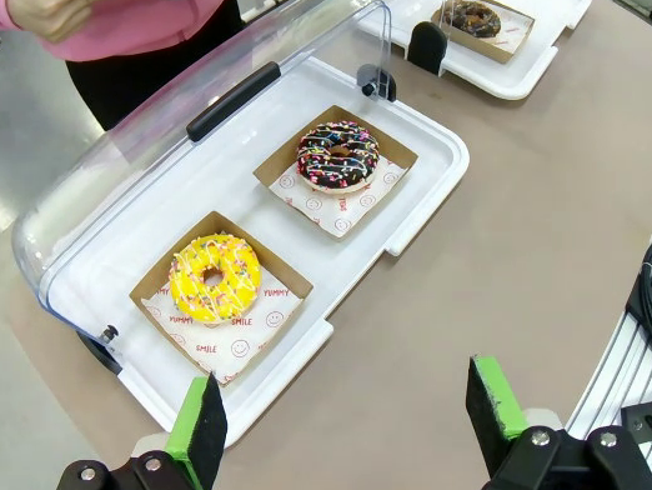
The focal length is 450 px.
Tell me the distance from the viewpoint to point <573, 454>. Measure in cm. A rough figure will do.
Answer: 9 cm
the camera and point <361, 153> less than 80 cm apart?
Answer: yep
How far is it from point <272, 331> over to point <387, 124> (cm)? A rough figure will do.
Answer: 29 cm
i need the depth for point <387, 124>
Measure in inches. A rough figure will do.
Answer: 22 in
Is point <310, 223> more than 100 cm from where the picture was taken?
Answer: nope
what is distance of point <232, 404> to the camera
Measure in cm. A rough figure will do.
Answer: 40 cm
